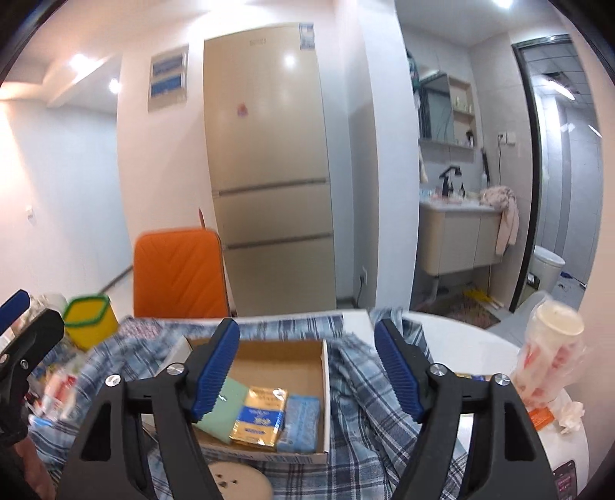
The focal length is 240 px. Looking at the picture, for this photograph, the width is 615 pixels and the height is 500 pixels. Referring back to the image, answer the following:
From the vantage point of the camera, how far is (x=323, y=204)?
100.0 centimetres

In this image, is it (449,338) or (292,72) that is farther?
(292,72)

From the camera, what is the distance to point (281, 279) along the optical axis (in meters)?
1.101

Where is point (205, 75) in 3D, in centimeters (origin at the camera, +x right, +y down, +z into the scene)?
(-45.2, -81.5, 73.6)

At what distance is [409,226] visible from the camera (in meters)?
1.155

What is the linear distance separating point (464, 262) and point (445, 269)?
0.522 ft

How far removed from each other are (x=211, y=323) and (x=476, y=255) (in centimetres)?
154.8

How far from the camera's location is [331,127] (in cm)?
134.4

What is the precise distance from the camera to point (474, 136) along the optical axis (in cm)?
135.2

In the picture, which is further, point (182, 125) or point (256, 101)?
point (182, 125)

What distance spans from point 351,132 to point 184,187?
114.4 centimetres

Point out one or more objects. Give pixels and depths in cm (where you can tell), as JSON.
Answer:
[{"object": "crumpled blue plaid cloth", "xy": [365, 408], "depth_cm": 23.2}, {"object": "green pouch", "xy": [225, 410], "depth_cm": 24.5}, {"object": "gold-and-blue pack", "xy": [260, 417], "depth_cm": 23.4}, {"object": "shallow cardboard box", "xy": [285, 352], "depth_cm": 34.6}, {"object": "light blue packet", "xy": [300, 421], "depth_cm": 22.2}, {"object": "wrapped cup", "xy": [550, 346]}]

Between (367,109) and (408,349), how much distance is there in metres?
1.256

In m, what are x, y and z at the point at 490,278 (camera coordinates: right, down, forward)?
(1.571, 0.165, 1.573)

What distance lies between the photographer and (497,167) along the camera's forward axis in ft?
4.307

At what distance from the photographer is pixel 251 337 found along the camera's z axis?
1.375 ft

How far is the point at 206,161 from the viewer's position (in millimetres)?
1330

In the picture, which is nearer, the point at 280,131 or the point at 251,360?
the point at 251,360
